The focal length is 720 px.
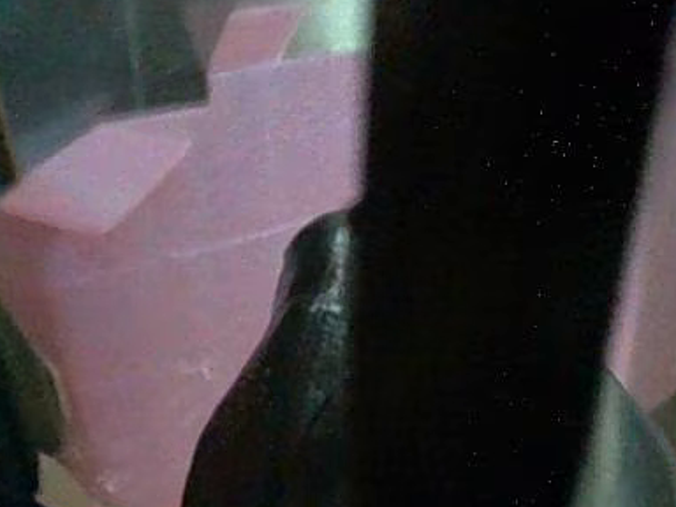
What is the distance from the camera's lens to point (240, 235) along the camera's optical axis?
0.33 meters

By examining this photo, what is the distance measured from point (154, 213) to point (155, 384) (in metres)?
0.08

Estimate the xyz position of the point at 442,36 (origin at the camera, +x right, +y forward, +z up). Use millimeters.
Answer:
(8, 56, 17)

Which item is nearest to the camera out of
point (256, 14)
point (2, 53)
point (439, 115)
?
point (439, 115)

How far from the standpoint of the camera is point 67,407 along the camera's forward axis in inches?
12.85

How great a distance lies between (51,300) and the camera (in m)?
0.30

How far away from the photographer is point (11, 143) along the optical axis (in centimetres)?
28.1

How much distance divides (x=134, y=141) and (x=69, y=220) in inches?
1.64

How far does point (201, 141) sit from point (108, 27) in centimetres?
6.0

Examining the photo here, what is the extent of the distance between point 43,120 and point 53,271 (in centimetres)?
6.2

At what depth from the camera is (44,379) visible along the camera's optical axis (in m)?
0.32

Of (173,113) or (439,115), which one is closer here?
(439,115)

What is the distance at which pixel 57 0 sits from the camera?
271 mm

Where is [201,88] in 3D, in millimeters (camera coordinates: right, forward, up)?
(-59, 308, 71)

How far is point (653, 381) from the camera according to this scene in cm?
63.7

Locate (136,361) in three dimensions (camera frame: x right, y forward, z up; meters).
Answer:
(-0.092, 0.329, -0.049)

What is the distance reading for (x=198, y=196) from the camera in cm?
31.9

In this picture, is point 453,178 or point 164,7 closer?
point 453,178

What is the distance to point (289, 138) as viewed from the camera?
338mm

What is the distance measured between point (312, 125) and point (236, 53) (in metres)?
0.05

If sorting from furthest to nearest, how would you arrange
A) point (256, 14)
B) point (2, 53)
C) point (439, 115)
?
1. point (256, 14)
2. point (2, 53)
3. point (439, 115)

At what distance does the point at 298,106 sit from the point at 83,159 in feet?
0.33
